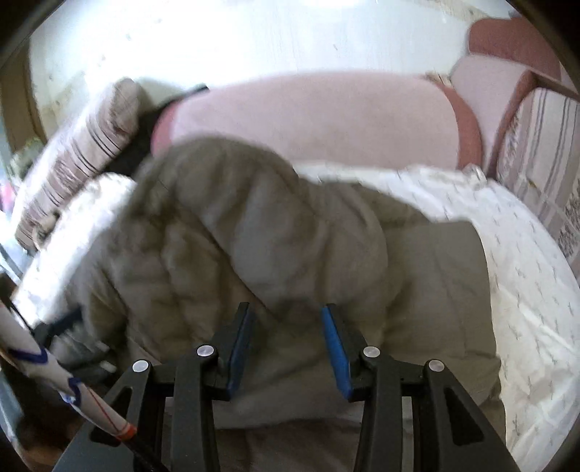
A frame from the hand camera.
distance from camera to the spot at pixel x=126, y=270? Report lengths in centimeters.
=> 13.7 centimeters.
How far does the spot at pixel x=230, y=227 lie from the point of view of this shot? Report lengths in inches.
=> 6.1 inches.
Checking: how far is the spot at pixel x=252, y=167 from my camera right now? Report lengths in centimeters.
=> 16.3 centimeters.
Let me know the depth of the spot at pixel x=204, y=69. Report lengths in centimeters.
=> 49.4 centimeters.
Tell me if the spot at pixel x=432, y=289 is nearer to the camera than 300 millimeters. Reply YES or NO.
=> YES.
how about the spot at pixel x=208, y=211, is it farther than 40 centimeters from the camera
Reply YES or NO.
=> NO.
